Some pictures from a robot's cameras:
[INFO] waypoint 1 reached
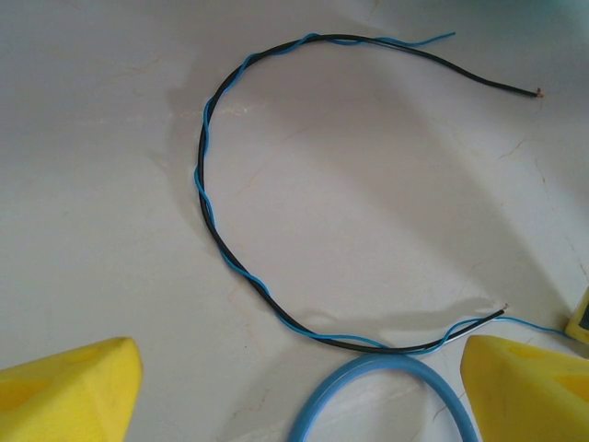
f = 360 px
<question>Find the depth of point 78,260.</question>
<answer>Around 17.5 centimetres.</answer>
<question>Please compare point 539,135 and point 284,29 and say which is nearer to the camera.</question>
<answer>Point 284,29.</answer>
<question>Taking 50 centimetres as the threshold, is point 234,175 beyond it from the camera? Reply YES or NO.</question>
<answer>NO.</answer>
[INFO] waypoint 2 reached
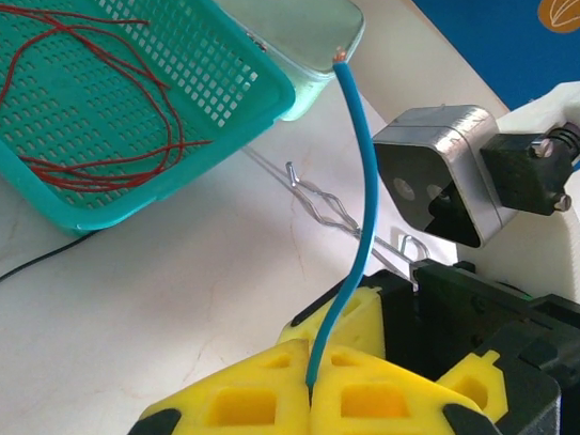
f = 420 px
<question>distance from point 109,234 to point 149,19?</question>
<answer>Around 24.4 centimetres.</answer>
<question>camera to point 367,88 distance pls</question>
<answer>Around 74.1 centimetres.</answer>
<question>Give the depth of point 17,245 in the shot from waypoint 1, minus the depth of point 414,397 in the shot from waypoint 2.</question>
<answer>10.2 centimetres.</answer>
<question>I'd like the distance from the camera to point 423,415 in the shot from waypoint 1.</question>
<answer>Around 21.4 centimetres.</answer>
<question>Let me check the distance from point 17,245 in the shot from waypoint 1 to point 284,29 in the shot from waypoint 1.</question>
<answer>Around 19.6 centimetres.</answer>
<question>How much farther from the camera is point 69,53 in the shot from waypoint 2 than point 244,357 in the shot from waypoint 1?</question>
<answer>24.2 centimetres.</answer>
